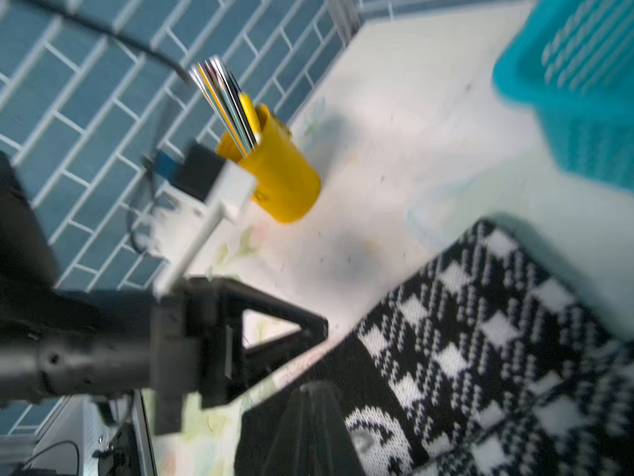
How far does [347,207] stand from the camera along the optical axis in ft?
1.084

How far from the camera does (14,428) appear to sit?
0.487 m

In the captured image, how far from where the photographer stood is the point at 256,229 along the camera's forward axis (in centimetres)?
41.1

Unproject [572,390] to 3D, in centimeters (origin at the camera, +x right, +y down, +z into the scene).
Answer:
(14.0, 7.9, 15.3)

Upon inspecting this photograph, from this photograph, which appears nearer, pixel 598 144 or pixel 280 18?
pixel 598 144

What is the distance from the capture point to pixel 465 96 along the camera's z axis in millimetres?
310

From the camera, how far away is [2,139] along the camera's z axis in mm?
342

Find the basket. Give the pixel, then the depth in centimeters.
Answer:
(601,102), 14.7 centimeters

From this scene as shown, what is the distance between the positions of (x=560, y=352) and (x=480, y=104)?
0.770 feet

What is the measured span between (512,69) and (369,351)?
0.211m

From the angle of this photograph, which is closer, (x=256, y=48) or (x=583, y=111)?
(x=583, y=111)

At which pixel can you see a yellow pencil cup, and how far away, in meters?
[280,181], 0.324 meters

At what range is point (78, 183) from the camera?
408 mm

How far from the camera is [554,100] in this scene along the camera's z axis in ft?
0.528

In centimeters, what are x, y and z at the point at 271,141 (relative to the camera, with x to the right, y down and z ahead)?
(-5.2, -10.0, 29.9)

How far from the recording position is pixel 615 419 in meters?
0.141

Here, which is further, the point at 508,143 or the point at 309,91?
the point at 309,91

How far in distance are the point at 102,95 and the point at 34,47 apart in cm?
7.7

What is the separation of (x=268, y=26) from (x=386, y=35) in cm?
20.1
